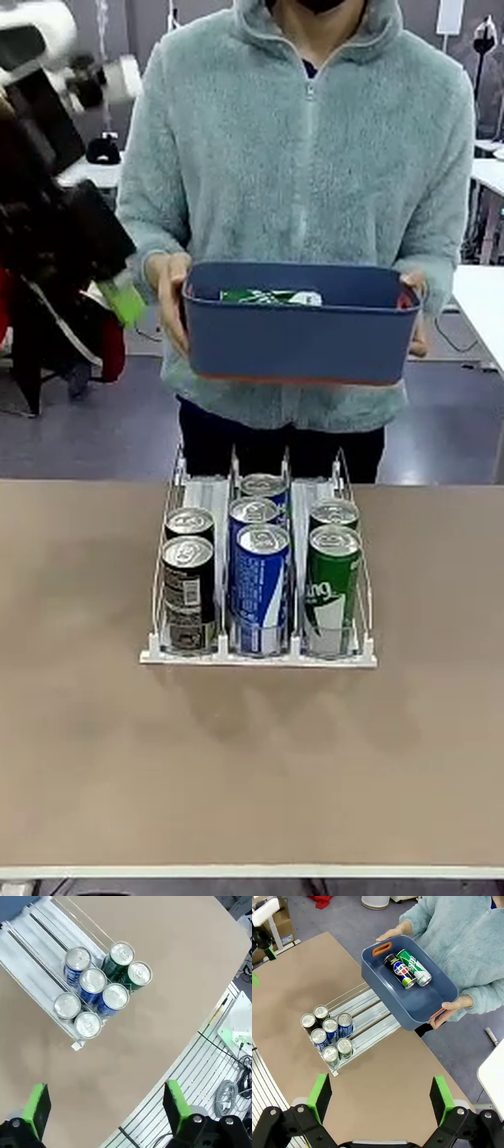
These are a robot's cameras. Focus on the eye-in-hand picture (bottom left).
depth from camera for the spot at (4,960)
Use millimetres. Close to 477 millimetres.
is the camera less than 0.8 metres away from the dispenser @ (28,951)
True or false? True.
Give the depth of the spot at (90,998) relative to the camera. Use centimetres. I'd say 44.5 centimetres.
